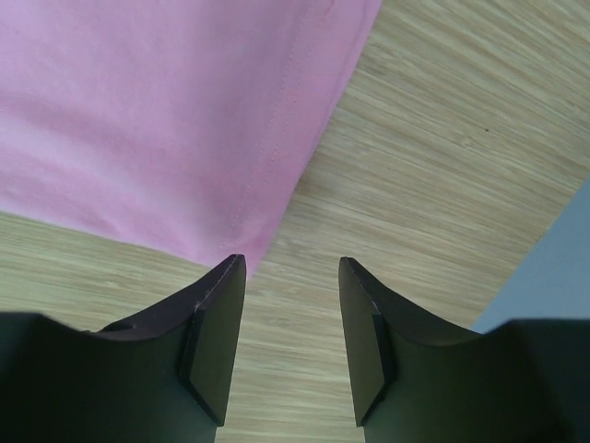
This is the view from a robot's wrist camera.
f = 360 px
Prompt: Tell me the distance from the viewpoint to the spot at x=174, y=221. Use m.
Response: 0.165 meters or so.

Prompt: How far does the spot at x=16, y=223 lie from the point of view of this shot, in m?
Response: Approximately 0.152 meters.

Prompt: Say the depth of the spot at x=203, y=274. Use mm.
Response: It's roughly 183 millimeters from the lens.

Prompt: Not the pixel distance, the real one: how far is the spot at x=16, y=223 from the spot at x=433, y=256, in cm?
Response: Looks like 20.6 centimeters.

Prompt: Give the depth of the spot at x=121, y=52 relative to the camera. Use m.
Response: Maybe 0.130 meters.

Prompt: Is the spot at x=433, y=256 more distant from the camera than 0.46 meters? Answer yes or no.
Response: no

